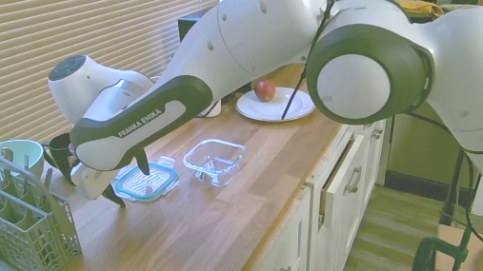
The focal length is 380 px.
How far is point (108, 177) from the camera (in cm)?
74.7
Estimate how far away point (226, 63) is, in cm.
46.7
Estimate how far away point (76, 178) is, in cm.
69.3
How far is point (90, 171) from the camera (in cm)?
69.9
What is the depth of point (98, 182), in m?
0.726
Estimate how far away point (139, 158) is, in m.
0.836
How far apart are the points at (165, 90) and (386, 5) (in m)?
0.279
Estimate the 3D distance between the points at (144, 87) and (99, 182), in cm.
23.1
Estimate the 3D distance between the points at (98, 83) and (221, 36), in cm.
25.9
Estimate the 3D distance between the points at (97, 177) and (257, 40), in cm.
45.0
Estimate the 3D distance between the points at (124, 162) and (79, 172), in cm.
16.8
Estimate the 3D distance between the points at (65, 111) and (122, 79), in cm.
11.8
